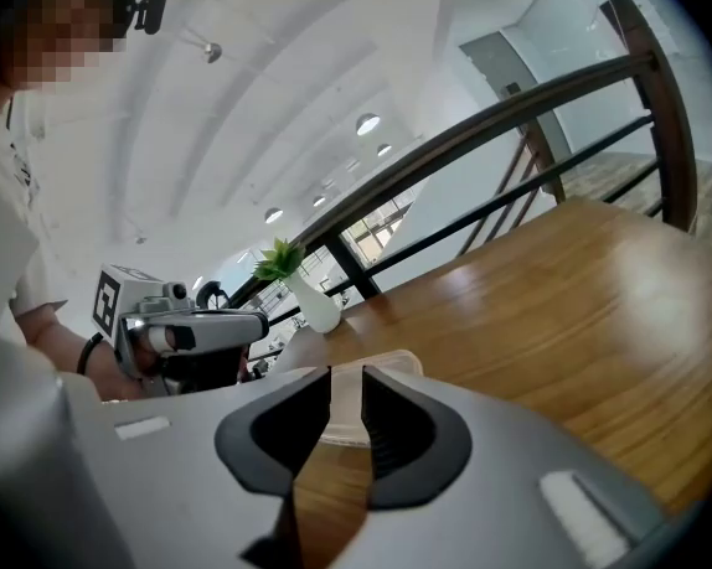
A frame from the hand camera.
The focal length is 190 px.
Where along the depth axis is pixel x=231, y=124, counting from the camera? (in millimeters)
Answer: about 2352 millimeters
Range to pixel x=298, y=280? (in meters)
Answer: about 0.533 meters
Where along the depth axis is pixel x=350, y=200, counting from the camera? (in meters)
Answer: about 0.522 meters
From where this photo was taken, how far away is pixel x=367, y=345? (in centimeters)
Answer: about 40.5 centimeters
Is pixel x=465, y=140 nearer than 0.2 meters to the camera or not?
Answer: no
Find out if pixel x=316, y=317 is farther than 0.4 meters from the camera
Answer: yes
